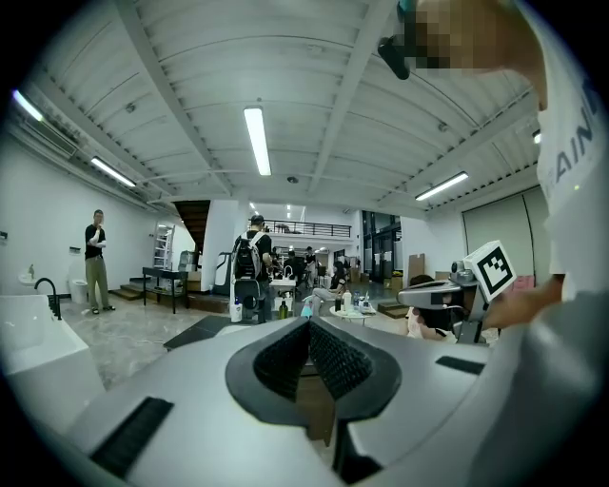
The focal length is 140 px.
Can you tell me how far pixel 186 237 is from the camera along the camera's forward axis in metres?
4.537

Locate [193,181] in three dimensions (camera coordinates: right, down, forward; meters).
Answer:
(-2.587, -1.481, 2.638)

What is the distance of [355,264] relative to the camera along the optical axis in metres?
5.409

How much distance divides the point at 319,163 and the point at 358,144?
0.643m

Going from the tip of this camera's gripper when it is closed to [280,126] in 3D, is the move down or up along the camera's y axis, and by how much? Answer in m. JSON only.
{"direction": "up", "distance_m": 1.591}

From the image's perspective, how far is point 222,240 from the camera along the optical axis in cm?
338.3

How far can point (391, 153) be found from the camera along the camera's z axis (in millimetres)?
1826

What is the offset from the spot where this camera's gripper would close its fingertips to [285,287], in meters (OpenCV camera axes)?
(-0.408, 0.760, 2.588)

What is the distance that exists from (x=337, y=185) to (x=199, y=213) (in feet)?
12.786

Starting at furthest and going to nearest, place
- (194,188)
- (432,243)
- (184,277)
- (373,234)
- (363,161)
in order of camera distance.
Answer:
1. (373,234)
2. (432,243)
3. (194,188)
4. (184,277)
5. (363,161)

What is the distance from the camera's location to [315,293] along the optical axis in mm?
2716

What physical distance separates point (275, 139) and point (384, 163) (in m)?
1.797

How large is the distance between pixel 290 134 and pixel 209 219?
2.703 meters

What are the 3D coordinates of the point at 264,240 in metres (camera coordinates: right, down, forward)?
(-0.527, -0.068, 1.736)

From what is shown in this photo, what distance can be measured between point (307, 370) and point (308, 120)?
7.338 ft

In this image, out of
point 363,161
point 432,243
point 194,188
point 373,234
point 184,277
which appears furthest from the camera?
point 373,234

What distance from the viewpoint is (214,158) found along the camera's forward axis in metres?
2.027

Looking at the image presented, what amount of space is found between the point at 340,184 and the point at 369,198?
1.021 m

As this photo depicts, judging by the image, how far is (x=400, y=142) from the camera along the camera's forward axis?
1561 mm

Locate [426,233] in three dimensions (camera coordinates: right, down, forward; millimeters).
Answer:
(3771, -384, 3754)

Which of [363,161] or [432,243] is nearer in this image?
[363,161]

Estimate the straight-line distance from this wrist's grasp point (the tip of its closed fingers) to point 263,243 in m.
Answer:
1.704

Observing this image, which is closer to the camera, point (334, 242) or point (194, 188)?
point (194, 188)

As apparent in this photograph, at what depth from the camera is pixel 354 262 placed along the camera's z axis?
5468mm

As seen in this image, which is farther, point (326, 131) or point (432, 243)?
point (432, 243)

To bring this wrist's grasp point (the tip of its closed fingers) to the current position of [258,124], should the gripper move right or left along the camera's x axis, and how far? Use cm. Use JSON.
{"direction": "left", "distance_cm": 50.8}

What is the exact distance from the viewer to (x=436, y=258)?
3390 millimetres
